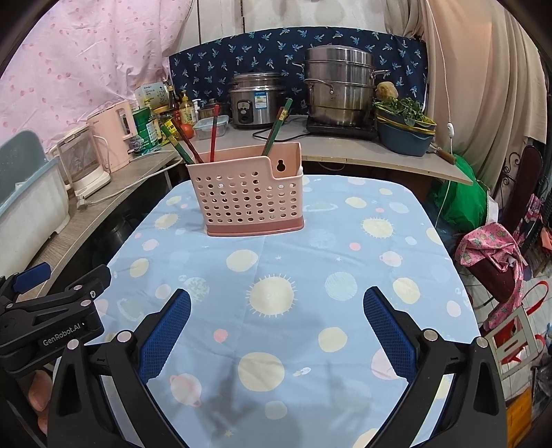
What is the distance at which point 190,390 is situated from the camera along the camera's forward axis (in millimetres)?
185

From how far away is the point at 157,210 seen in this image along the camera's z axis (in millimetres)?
492

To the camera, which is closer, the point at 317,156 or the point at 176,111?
the point at 317,156

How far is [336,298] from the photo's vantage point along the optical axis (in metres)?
0.273

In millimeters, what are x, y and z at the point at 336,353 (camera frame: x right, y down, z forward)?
(69, 144, 215)

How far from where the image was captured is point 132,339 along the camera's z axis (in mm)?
62

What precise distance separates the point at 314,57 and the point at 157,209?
73.8 cm

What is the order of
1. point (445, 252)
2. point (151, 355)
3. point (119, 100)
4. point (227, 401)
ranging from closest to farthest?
1. point (151, 355)
2. point (227, 401)
3. point (445, 252)
4. point (119, 100)

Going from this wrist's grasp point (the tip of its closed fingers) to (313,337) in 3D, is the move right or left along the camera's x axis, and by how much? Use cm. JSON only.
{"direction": "right", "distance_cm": 4.2}

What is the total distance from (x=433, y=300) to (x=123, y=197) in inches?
27.36

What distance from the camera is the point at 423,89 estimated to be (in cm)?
68.8

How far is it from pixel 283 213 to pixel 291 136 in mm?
502

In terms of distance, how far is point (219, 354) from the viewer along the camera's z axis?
224 millimetres

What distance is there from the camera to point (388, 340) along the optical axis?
0.077m

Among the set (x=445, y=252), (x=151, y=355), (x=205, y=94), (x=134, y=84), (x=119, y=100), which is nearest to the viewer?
(x=151, y=355)

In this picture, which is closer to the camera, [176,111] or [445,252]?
[445,252]

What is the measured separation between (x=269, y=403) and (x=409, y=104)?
804 millimetres

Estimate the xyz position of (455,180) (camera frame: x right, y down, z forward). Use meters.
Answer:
(0.599, -0.172, 0.520)

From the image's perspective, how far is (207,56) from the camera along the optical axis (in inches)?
33.36

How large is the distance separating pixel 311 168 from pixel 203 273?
1.501 ft

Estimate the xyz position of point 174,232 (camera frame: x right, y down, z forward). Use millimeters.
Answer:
(-217, 2, 415)

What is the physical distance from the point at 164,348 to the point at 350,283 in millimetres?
266

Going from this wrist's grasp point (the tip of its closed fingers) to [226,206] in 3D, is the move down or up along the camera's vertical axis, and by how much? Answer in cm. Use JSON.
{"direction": "up", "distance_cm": 7.9}

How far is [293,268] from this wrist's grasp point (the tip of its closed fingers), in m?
0.193

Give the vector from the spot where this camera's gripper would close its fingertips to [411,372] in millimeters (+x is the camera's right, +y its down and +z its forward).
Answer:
(49, 16, -74)

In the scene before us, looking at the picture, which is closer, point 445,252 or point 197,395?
point 197,395

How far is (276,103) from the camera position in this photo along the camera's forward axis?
80.7cm
